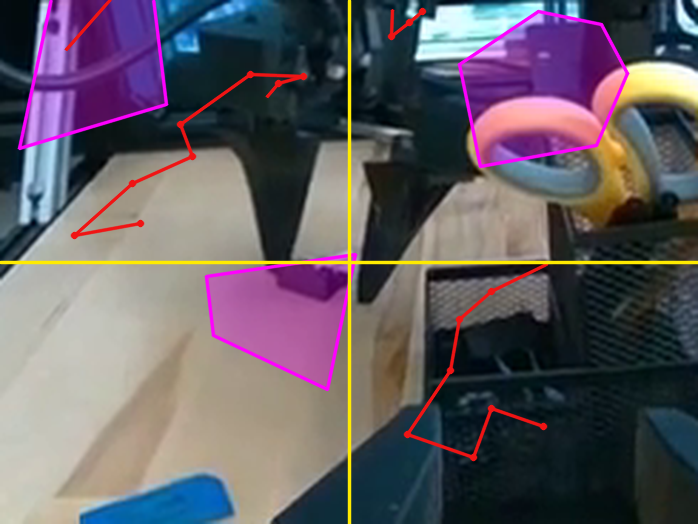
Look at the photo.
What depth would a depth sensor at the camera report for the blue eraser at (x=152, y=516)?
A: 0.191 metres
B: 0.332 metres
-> B
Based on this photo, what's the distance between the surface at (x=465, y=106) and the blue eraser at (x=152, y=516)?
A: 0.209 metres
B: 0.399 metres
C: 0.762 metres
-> A
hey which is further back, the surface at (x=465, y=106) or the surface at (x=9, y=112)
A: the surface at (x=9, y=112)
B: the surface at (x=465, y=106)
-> A
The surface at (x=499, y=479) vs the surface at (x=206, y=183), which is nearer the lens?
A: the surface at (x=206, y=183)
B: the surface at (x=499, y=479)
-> B
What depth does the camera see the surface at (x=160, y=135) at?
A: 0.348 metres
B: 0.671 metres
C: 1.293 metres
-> B
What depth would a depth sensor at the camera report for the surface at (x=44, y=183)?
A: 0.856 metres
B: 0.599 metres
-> B
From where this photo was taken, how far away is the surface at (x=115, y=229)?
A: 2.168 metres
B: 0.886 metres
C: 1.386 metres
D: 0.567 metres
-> D
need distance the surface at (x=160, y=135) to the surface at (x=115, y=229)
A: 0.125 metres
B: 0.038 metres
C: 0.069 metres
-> A
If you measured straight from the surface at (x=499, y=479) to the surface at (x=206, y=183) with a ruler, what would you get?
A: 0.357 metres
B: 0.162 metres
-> A
